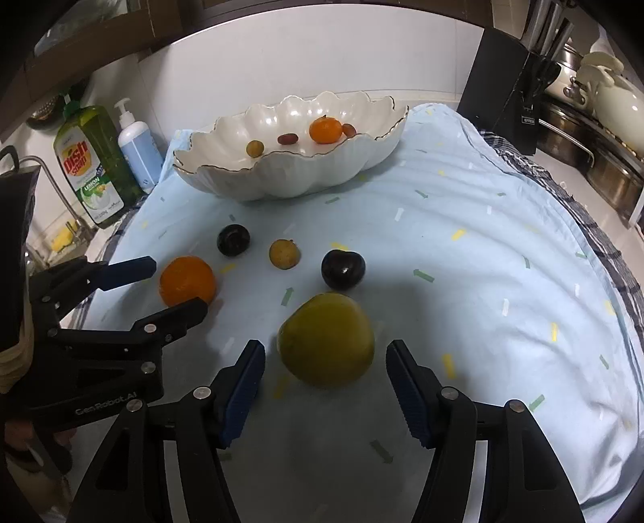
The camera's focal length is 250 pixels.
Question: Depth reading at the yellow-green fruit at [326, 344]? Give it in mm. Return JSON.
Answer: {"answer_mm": 103}

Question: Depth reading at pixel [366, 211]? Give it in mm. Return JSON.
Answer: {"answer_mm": 214}

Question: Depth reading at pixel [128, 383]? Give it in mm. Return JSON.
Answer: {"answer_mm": 68}

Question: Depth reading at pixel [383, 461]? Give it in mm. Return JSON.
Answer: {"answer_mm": 97}

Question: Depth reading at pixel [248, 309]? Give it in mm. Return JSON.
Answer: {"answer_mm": 166}

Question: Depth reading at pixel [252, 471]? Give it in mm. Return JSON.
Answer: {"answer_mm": 99}

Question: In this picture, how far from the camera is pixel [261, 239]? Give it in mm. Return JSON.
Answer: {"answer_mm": 209}

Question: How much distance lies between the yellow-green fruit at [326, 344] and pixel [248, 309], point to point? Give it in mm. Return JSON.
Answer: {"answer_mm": 83}

